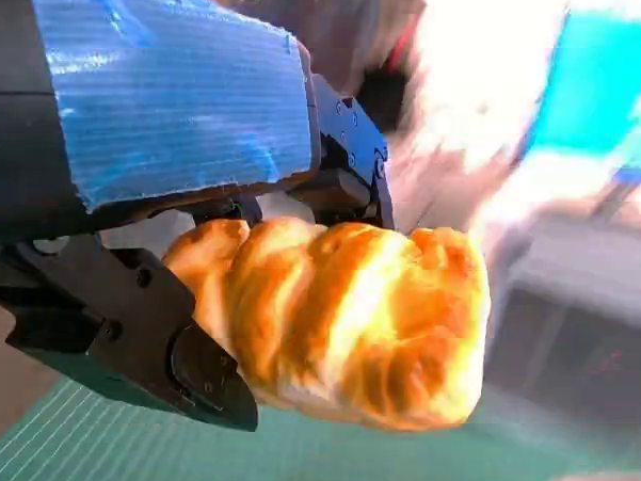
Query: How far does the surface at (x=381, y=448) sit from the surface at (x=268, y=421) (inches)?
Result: 3.4
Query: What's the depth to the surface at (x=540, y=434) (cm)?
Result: 34.1
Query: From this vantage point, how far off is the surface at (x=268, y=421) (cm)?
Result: 31.4
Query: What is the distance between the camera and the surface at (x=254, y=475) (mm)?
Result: 269
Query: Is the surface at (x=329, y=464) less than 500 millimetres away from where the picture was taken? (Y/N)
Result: Y
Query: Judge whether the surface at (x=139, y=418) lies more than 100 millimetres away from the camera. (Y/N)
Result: Y
